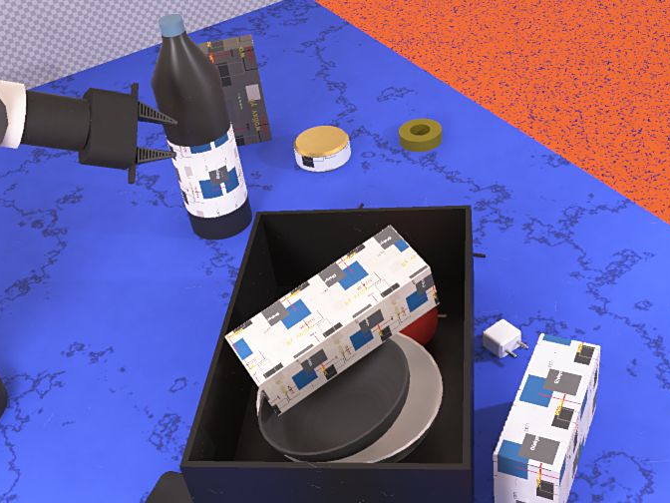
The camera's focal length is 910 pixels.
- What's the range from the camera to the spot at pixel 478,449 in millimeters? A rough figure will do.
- 942 millimeters
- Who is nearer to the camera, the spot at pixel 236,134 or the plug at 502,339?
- the plug at 502,339
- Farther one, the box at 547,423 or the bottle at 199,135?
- the bottle
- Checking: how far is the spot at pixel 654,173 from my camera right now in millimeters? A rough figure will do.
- 2470 millimeters
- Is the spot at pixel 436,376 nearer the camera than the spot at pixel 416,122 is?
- yes
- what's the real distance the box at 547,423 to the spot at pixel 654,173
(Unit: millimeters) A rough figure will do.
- 1808 millimeters
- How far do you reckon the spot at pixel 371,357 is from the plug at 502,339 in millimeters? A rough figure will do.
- 172 millimeters
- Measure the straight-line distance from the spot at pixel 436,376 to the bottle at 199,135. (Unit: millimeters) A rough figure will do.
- 456 millimeters
